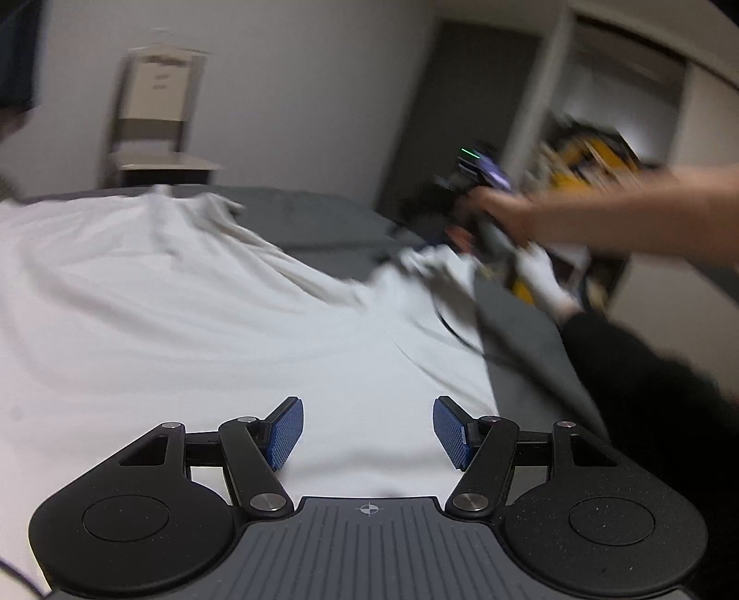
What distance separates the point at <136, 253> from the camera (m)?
Approximately 0.3 meters

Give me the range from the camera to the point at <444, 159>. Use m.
Approximately 2.3 meters

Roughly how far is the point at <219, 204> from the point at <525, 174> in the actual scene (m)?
Approximately 1.7 meters

